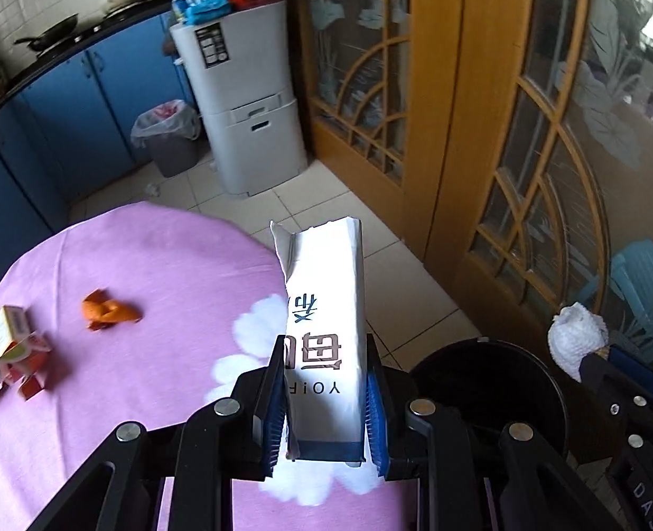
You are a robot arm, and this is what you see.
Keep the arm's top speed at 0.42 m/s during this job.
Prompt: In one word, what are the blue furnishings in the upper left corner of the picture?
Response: Cabinets

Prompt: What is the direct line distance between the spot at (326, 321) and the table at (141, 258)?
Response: 23.0 cm

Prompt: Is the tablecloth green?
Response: No, it's purple.

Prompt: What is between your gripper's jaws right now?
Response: A white carton with dark lettering on it is between the jaws.

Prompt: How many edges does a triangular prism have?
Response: Nine edges

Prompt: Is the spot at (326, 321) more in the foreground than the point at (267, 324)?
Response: yep

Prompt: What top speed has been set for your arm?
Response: 0.42 m/s

